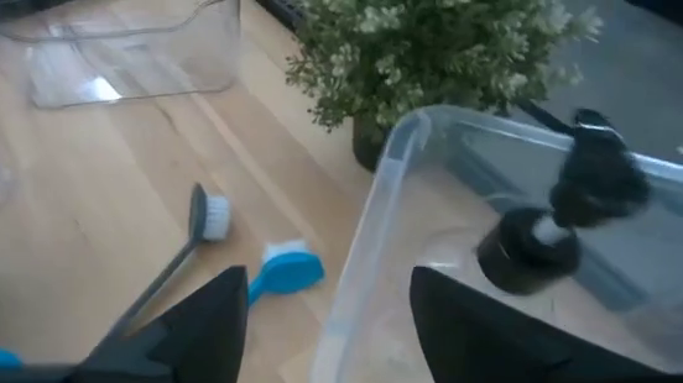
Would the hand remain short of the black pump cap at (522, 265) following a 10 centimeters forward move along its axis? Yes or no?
no
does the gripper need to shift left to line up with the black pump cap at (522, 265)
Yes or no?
no
